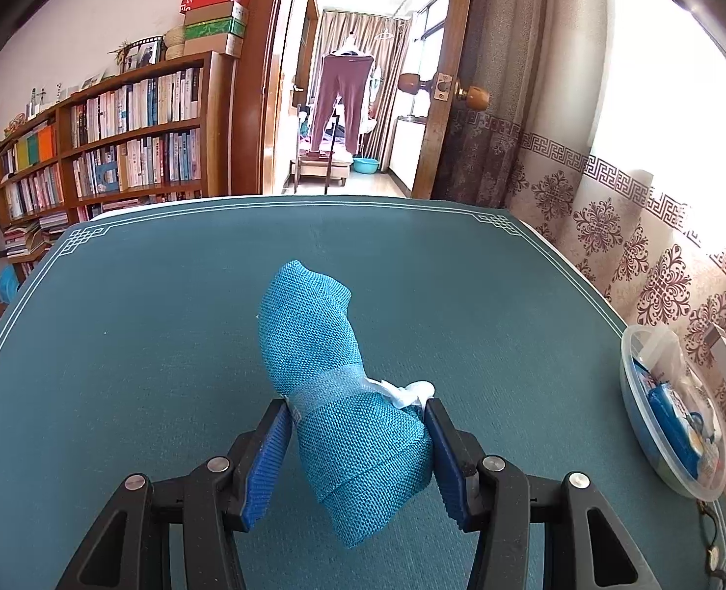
1. I'm trying to figure out if pixel [459, 485] or pixel [498, 292] is closer to the camera. Which?
1: pixel [459, 485] 2: pixel [498, 292]
1
2. Between pixel [173, 151] and pixel [360, 496], which is at greater depth?
1: pixel [173, 151] 2: pixel [360, 496]
1
3. Depth estimate for pixel [204, 99], please.
1: 130.5in 2: 62.9in 3: 30.3in
3
4. Of pixel [580, 234] and pixel [290, 218], which lies nearer to the camera?
1: pixel [290, 218] 2: pixel [580, 234]
1
5. Distance of pixel [290, 218] relative to pixel [498, 292]?
1: 6.5in 2: 15.3in 3: 9.9in 4: 4.2in
3
